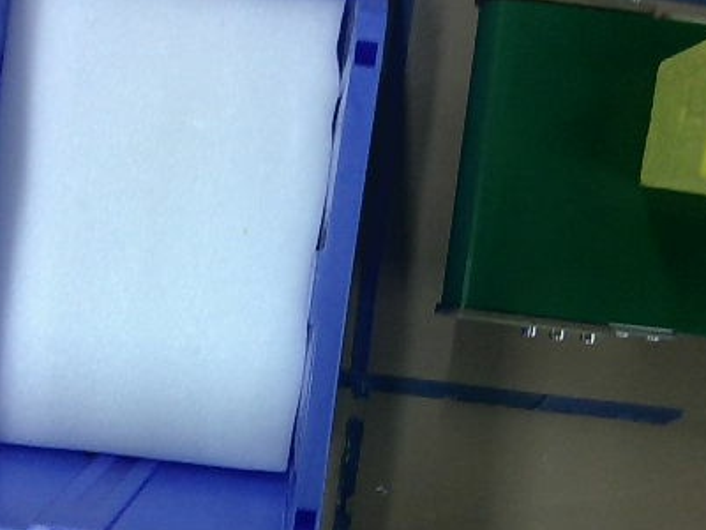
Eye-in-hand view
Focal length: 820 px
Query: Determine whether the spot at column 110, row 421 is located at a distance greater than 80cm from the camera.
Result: No
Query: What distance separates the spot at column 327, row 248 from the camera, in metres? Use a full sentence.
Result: Looking through the camera, the spot at column 327, row 248 is about 0.323m away.
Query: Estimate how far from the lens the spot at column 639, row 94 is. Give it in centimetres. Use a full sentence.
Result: The spot at column 639, row 94 is at a depth of 39.3cm.
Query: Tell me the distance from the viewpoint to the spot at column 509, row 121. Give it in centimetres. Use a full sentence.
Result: The spot at column 509, row 121 is at a depth of 39.0cm.
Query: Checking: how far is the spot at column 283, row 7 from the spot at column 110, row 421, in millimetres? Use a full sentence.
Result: Taking depth into account, the spot at column 283, row 7 and the spot at column 110, row 421 are 231mm apart.
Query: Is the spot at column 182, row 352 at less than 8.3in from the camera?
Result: No
